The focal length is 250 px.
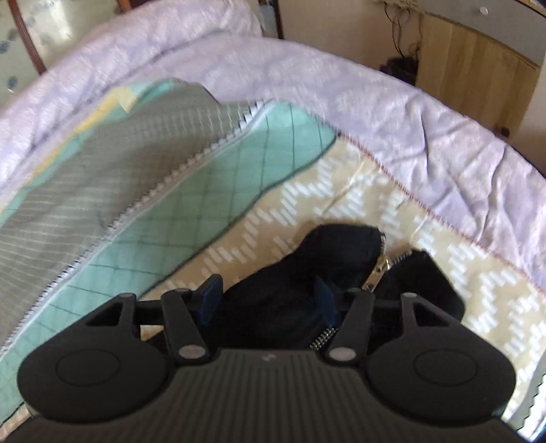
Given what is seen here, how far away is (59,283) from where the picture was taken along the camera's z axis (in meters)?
0.17

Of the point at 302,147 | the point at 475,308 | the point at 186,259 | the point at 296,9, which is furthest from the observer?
the point at 296,9

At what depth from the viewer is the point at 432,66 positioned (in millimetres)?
582

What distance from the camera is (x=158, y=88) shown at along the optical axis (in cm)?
33.8

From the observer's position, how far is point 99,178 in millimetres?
234

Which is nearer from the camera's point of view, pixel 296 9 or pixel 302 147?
pixel 302 147

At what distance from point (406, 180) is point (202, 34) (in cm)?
63.5

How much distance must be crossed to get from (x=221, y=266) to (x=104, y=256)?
106 mm

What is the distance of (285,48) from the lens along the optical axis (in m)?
0.36

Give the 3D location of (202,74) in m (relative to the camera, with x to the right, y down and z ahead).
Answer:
(-0.101, -0.225, 0.338)

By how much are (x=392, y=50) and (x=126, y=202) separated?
4.352 ft

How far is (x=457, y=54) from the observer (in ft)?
1.56

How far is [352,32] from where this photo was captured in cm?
103.3

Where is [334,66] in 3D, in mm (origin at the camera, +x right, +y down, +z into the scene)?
(92, -210, 295)

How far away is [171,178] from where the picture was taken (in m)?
0.21

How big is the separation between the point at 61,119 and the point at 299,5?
1.43 metres

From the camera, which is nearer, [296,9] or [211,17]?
[211,17]

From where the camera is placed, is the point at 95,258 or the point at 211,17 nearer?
the point at 95,258

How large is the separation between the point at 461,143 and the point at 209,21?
640 millimetres

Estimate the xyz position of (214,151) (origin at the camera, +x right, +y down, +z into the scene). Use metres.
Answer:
(-0.047, -0.060, 0.215)

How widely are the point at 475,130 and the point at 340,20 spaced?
129.8 cm

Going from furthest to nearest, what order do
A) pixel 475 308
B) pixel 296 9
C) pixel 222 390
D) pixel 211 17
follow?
pixel 296 9 > pixel 211 17 > pixel 475 308 > pixel 222 390

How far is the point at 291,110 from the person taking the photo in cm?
22.5
